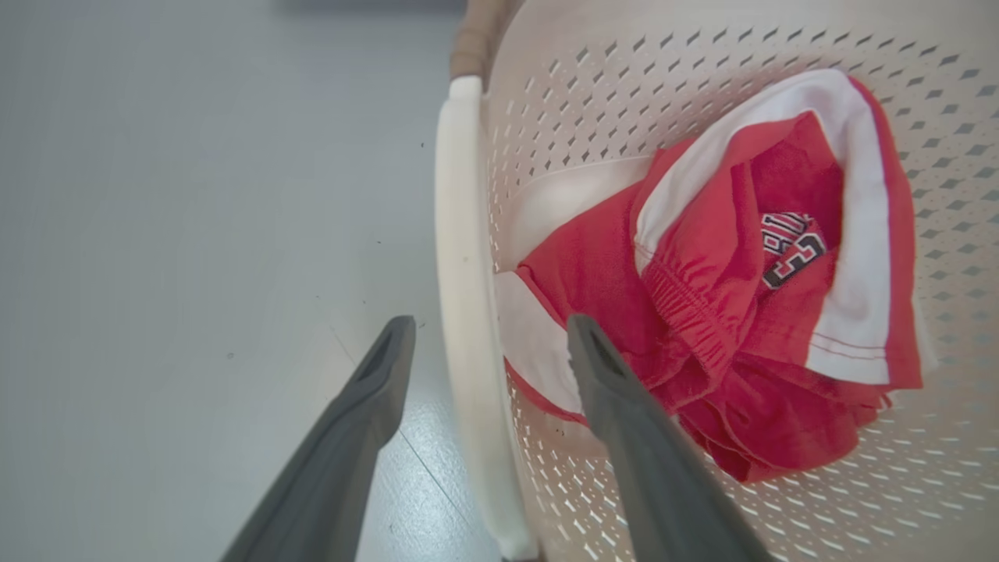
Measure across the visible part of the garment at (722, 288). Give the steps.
True size ≈ 16.8 cm
Edges: (651, 166), (825, 463)
Size in the image = √((825 − 651)² + (463 − 166)²) = 344 px
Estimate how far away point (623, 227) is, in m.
0.198
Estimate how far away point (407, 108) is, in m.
0.275
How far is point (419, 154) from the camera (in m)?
0.271
